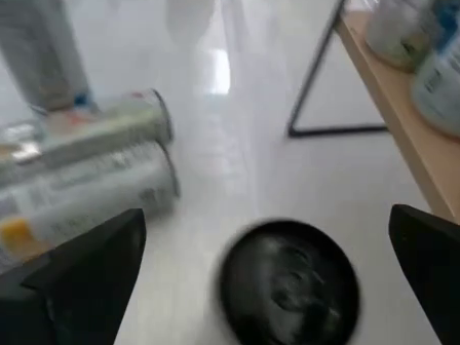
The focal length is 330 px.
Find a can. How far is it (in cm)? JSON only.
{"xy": [21, 10], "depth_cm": 22.5}
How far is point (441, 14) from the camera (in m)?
0.188
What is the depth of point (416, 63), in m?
0.213
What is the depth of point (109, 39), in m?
0.417
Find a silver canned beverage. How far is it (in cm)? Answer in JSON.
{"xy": [0, 227], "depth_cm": 21.7}
